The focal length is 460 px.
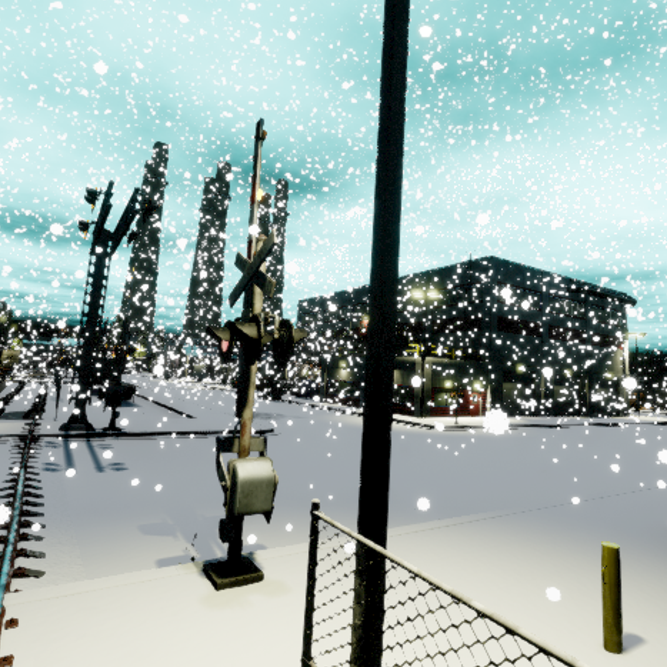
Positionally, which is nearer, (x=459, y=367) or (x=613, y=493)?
(x=613, y=493)

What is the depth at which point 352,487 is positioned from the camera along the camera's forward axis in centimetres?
1394

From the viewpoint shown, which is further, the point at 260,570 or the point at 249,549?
the point at 249,549

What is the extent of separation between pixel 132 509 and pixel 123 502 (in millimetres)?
687

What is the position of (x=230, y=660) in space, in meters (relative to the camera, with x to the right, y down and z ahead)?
(-1.05, 3.42, 5.09)

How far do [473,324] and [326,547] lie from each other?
38.0 meters

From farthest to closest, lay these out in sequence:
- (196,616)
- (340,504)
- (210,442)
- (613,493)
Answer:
(210,442)
(613,493)
(340,504)
(196,616)

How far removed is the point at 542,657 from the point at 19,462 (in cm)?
1499

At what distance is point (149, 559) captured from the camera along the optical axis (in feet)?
27.2

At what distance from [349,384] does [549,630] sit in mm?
41209

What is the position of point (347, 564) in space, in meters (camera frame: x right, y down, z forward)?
(0.27, 3.73, 7.66)

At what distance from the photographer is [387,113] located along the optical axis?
393 centimetres

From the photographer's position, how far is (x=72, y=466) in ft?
50.0

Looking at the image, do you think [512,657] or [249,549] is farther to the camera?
[249,549]

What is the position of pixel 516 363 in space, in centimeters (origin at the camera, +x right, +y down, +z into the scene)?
(1778, 281, 4333)

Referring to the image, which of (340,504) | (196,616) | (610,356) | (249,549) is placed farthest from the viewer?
(610,356)

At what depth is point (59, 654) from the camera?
5.15 metres

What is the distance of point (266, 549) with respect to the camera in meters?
8.93

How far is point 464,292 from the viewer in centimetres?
4414

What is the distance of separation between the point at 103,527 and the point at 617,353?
190 ft

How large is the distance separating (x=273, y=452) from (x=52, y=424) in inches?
437

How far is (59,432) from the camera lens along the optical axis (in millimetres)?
20453

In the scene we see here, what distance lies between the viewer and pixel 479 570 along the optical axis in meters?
7.58
